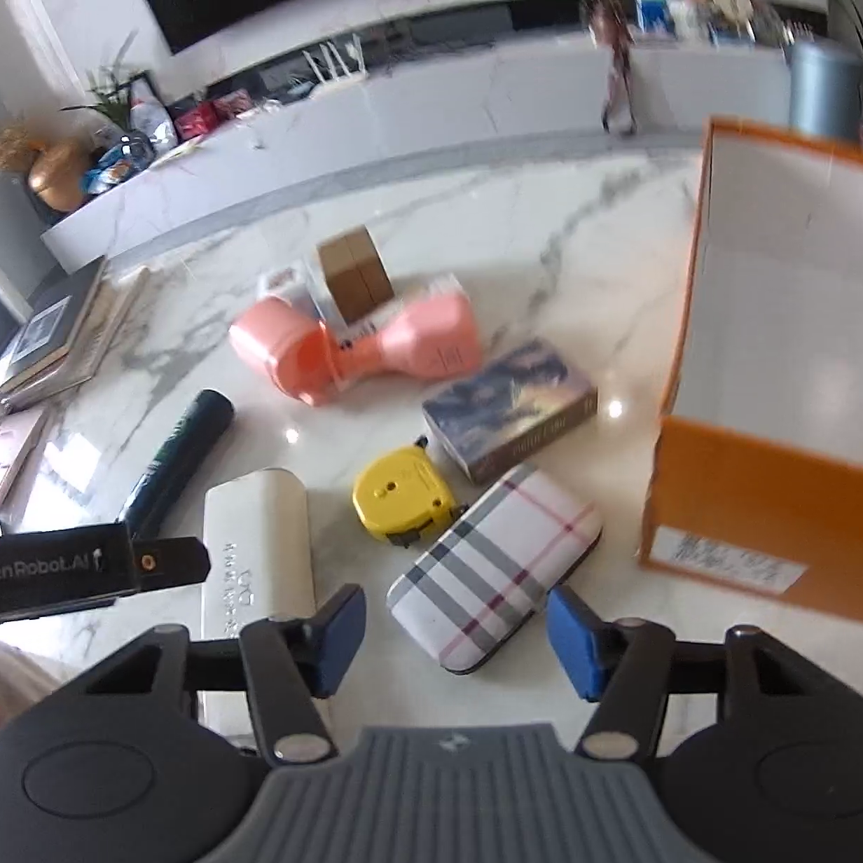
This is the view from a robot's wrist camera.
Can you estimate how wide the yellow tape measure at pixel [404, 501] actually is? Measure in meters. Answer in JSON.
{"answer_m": 0.05}
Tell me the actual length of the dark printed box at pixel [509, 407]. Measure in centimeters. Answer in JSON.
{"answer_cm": 9}
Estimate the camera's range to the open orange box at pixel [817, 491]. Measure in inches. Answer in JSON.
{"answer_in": 6}
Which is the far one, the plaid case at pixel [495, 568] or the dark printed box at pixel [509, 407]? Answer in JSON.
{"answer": "dark printed box"}
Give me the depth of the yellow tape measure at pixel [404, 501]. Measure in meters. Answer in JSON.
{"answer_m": 0.27}
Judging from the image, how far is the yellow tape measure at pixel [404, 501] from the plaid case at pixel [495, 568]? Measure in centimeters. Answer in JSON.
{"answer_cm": 6}
